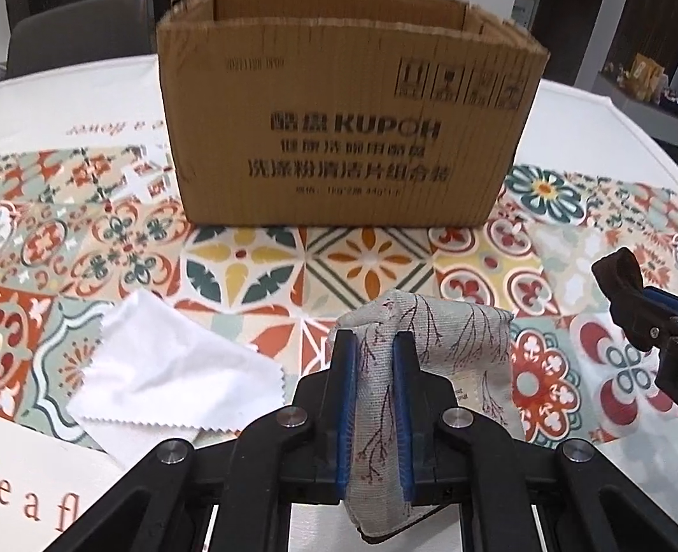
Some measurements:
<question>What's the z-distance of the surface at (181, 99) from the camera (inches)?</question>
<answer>7.6 inches</answer>
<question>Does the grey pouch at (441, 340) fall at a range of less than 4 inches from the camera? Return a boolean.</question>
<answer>false</answer>
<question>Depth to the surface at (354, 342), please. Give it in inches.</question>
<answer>4.3 inches</answer>
